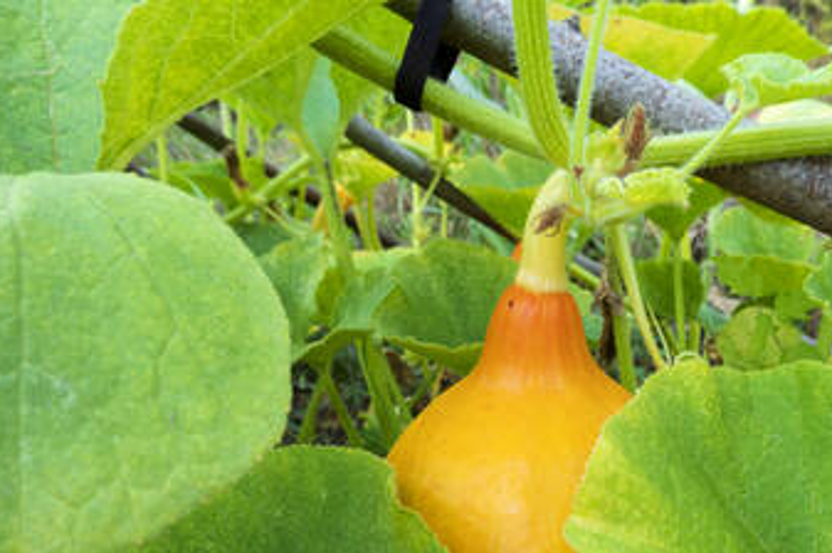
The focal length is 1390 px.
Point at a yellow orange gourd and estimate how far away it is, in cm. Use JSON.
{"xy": [519, 512], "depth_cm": 56.6}
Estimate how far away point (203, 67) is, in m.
0.507
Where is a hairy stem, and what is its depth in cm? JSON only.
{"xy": [633, 290], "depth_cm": 61.6}
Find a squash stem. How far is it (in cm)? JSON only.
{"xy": [546, 238], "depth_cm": 61.7}
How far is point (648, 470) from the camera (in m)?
0.517
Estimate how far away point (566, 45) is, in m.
0.623
